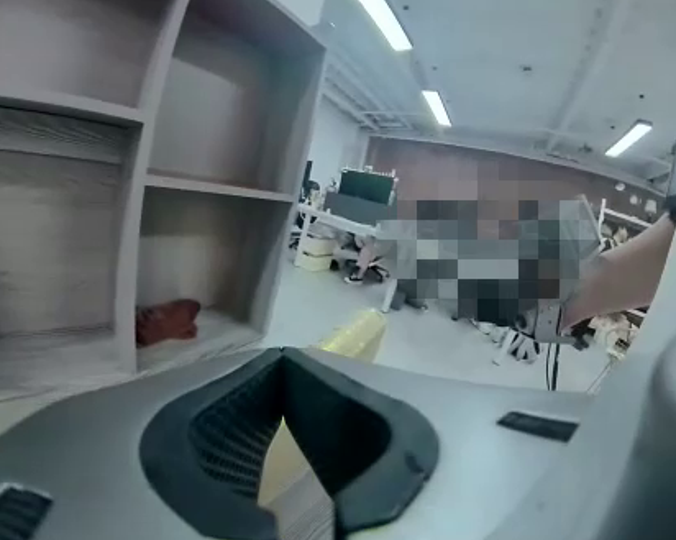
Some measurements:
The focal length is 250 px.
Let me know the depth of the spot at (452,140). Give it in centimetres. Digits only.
427.3
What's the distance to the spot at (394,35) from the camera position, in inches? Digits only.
60.6
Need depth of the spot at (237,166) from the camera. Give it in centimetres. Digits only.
41.6
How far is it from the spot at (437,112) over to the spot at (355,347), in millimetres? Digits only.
4069
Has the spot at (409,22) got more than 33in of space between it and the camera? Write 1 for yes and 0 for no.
1
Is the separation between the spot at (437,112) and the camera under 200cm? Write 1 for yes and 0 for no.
0
